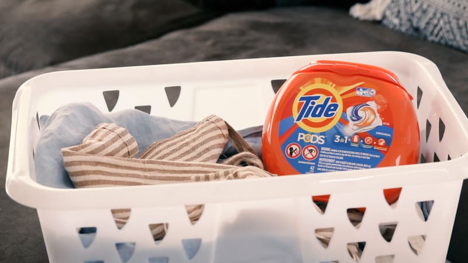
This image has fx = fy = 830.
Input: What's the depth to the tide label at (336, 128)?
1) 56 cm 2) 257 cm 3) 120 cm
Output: 3
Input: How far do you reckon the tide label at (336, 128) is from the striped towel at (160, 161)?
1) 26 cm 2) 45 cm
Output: 1
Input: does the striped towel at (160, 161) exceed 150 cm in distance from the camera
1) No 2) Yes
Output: 1
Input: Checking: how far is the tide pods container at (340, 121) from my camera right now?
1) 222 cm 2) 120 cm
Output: 2
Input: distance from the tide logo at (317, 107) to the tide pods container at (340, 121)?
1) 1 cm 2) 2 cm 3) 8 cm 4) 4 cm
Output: 4
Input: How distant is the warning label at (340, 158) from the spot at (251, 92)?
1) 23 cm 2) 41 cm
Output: 1
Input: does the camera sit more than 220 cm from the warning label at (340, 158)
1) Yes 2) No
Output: 2
